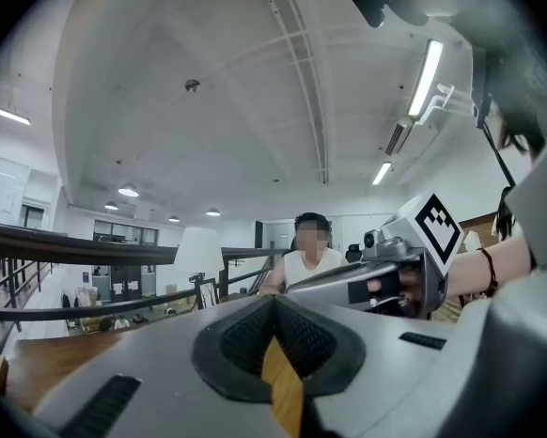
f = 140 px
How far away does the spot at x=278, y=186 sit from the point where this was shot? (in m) about 5.38 m
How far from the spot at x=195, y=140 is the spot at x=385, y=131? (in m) about 4.43 m
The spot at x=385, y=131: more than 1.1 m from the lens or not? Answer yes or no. yes
